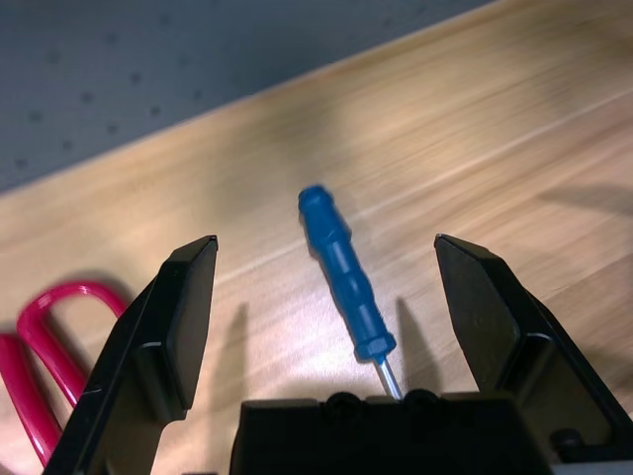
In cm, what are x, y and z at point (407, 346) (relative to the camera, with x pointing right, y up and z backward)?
(4.1, -4.7, -17.4)

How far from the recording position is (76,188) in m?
0.210

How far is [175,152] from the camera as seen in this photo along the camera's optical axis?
216 millimetres

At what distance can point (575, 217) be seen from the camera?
0.193 meters

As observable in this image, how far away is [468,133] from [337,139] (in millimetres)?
72

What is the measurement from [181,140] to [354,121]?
9.8 cm

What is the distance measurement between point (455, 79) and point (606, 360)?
16.5 centimetres

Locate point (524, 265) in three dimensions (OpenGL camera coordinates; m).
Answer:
(0.100, -0.012, -0.184)

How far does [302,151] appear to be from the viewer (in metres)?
0.213

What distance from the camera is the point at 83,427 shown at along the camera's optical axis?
61 mm

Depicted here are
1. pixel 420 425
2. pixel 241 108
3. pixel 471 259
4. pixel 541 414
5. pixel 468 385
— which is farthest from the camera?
pixel 241 108

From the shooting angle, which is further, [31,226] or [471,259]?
[31,226]

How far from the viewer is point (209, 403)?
172mm

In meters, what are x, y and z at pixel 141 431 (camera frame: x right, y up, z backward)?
(-0.034, -0.038, -0.077)

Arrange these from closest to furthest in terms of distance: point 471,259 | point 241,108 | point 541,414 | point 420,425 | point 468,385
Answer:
point 420,425 → point 541,414 → point 471,259 → point 468,385 → point 241,108

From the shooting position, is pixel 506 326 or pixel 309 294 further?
pixel 309 294

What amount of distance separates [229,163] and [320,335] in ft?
0.343

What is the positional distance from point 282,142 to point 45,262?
139 mm

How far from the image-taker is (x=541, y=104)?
0.725 feet

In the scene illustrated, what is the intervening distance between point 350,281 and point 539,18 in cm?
21.8

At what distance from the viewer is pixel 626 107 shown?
221 millimetres

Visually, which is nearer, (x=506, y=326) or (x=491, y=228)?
(x=506, y=326)

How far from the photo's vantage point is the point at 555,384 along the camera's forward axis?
78 millimetres
